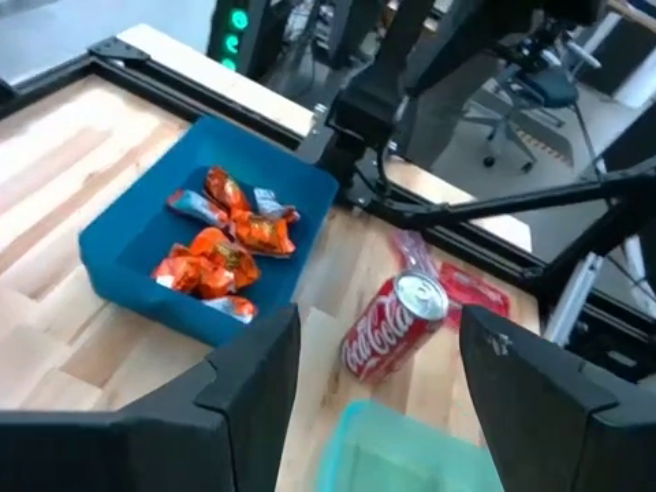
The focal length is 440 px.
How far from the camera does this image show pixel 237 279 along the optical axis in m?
0.46

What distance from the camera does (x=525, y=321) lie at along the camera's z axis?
2.017ft

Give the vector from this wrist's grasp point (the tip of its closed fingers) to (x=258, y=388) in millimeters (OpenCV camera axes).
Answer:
(-25, 2, -41)

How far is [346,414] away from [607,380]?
0.32 meters

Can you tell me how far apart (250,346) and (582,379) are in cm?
5.5

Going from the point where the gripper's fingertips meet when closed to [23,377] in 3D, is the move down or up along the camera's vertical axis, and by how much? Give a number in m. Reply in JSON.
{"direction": "down", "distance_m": 0.084}

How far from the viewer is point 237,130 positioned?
54.9 centimetres

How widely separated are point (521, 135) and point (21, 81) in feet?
10.84

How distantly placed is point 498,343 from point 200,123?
51.9 centimetres

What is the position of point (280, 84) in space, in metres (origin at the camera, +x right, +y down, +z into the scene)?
(-0.255, -0.883, 2.432)

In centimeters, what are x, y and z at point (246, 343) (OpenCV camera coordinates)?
(-1.5, 1.8, 8.1)

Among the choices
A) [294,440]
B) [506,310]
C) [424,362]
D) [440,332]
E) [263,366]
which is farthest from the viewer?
[506,310]

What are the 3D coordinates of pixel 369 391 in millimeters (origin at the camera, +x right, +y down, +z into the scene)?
(43, 150, 455)

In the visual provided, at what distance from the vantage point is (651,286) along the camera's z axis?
2396 mm

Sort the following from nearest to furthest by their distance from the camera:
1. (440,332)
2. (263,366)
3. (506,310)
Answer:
1. (263,366)
2. (440,332)
3. (506,310)

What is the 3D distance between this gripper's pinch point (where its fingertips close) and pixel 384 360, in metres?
0.33

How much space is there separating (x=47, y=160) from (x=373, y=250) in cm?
40.2

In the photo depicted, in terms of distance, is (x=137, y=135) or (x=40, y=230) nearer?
(x=40, y=230)

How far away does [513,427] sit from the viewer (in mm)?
79

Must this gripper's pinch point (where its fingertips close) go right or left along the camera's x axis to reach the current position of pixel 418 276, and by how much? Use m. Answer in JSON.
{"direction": "right", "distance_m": 0.071}

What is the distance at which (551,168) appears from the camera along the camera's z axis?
312.5 centimetres

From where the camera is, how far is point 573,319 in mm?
594

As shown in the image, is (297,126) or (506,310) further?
(297,126)

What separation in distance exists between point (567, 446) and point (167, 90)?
68.6 centimetres

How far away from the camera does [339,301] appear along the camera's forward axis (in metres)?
0.52

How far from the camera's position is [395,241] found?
635mm

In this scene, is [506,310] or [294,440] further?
[506,310]
